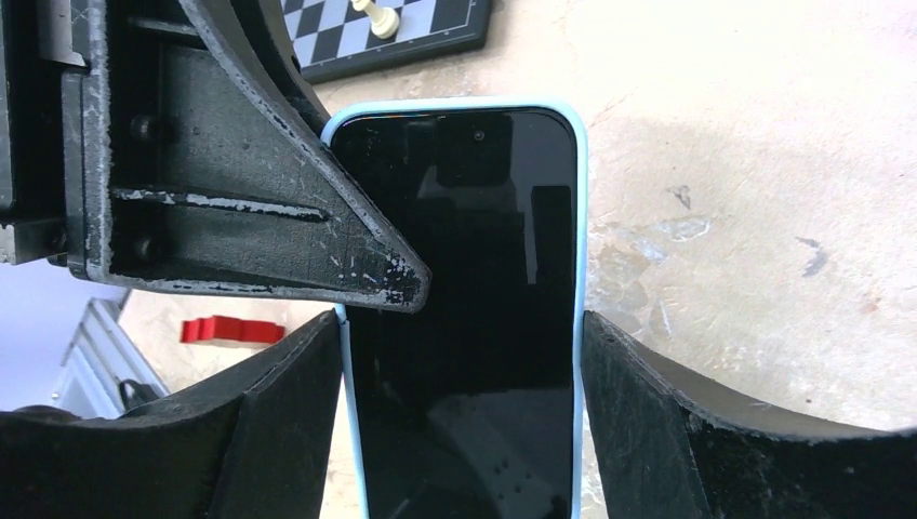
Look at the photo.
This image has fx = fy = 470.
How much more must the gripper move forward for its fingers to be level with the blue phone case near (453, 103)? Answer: approximately 3.4 centimeters
